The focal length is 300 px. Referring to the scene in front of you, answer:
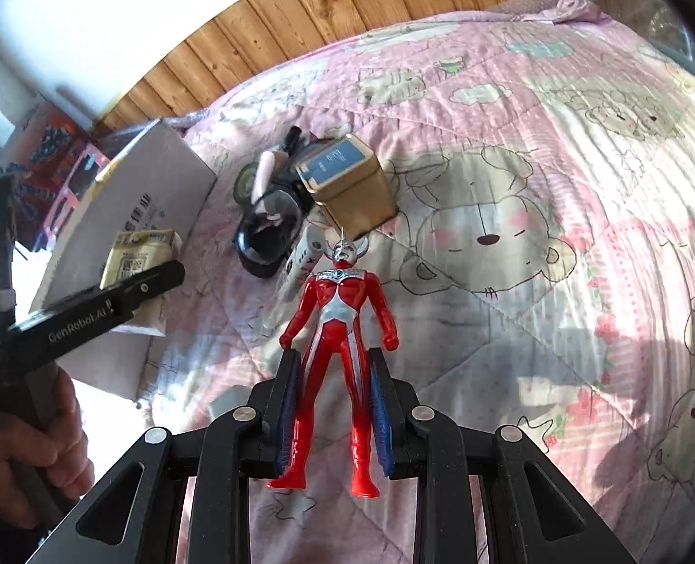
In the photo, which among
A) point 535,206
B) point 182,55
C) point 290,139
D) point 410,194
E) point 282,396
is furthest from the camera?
point 182,55

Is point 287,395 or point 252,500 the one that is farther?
point 252,500

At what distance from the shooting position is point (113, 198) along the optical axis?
0.217 m

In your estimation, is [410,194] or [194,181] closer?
[410,194]

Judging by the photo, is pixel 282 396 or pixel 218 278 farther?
pixel 218 278

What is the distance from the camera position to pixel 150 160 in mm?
258

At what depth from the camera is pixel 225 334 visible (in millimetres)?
212

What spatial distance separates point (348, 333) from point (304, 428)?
0.140ft

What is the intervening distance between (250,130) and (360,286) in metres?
0.388

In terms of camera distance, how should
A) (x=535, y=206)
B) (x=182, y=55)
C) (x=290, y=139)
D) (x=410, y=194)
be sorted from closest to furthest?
1. (x=535, y=206)
2. (x=410, y=194)
3. (x=290, y=139)
4. (x=182, y=55)

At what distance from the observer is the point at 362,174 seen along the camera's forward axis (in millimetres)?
173

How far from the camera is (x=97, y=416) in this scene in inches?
9.27

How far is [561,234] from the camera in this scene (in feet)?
0.473

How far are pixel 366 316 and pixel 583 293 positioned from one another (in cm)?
12.8

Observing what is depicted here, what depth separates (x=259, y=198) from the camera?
0.771 feet

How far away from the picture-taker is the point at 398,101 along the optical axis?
28.0 cm

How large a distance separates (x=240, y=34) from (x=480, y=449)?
73.2 centimetres

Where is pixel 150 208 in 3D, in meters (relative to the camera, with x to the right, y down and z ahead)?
(-0.211, -0.080, 0.261)

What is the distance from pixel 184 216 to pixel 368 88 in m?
0.281

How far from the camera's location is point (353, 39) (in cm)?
44.0

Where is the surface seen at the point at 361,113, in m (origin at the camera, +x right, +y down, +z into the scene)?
(0.019, -0.189, 0.294)

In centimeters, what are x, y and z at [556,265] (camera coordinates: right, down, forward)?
(11.9, -0.9, 13.8)

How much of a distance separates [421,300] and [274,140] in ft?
0.971
